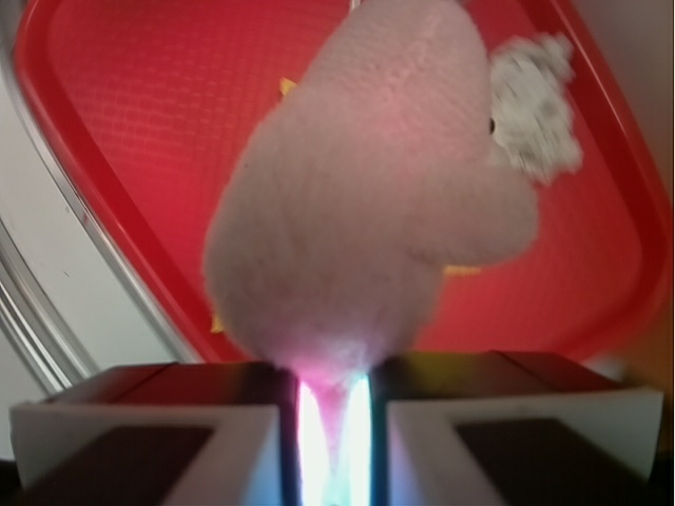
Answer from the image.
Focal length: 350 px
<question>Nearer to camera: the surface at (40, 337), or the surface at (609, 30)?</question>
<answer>the surface at (609, 30)</answer>
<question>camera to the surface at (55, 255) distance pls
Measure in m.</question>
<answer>0.243 m</answer>
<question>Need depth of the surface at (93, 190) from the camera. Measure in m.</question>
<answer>0.219 m</answer>
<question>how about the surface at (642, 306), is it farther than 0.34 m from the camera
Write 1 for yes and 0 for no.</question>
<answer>0</answer>
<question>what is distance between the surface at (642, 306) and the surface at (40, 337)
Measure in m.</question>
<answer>0.435 m</answer>
